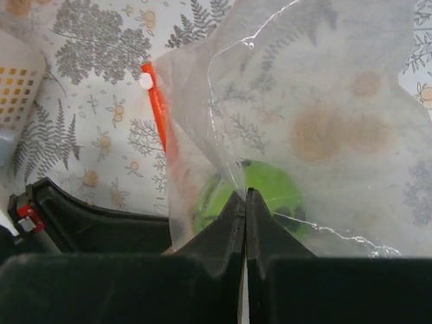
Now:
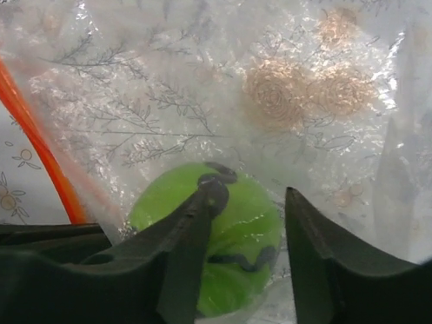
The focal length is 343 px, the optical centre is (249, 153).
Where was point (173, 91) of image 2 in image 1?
[241, 126]
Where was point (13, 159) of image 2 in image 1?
[125, 168]
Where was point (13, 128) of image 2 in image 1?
[128, 146]
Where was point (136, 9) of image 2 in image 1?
[222, 69]
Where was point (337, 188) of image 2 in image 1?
[362, 210]
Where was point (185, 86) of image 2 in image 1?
[250, 123]
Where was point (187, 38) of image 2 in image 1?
[254, 90]
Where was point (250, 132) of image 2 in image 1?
[295, 160]
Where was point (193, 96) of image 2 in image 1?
[255, 131]
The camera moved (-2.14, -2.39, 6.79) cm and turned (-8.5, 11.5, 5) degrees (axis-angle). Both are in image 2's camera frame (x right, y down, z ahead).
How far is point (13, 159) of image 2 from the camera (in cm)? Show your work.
Match in image 1: (125, 168)
Lens distortion: small
Without the rotation = (125, 168) rotated by (8.5, -11.5, -5) degrees = (39, 131)
Disparity in y = 131 - 159 = -28 px
Pixels from centre = 131 - 153 = -22 px
Depth = (focal length * move down - pixels from centre * move ahead) / disparity = (343 * (-2.39) - (-22) * 6.79) / (-28) = (-819.77 - (-149.38)) / (-28) = -670.39 / (-28) = 23.9 cm
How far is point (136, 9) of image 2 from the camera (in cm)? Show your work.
Match in image 1: (222, 69)
Lens distortion: small
Without the rotation = (222, 69) rotated by (8.5, -11.5, -5) degrees = (137, 14)
Disparity in y = 14 - 9 = 5 px, too small to triangulate
Estimated depth ≈ 21.0 cm
